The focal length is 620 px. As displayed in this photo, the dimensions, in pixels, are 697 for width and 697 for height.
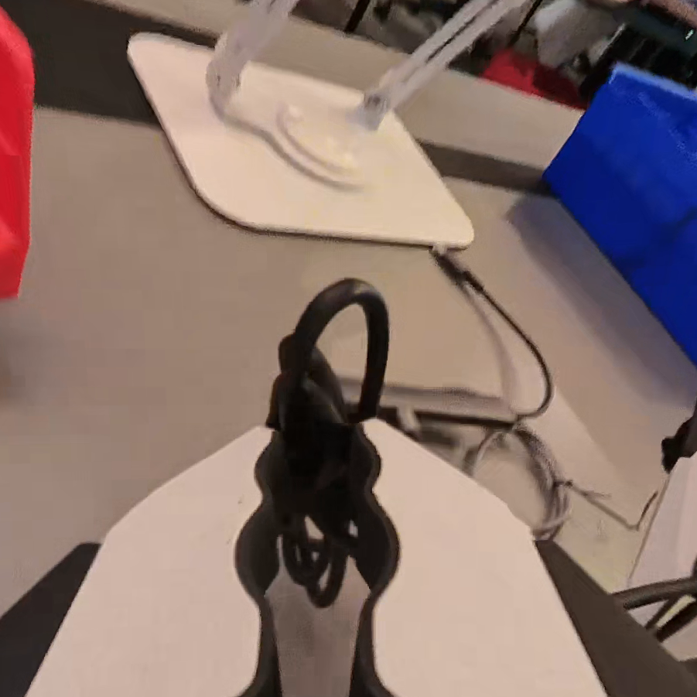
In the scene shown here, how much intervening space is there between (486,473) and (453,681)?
0.275 metres

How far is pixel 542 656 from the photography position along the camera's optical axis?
7.0cm

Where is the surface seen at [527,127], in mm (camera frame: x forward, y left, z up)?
(744, -189, 216)

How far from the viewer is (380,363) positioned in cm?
14.5

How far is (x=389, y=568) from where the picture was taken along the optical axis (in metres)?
0.085

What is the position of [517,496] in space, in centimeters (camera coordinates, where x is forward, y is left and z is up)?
(33.2, -9.2, -8.5)

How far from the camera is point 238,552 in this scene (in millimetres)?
86

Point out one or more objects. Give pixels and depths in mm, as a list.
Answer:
- blue bin (686, 223): 563 mm

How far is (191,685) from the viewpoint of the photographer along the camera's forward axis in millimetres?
64

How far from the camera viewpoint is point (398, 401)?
0.305m

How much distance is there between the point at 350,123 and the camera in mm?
504

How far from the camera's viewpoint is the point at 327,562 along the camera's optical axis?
15.2 cm
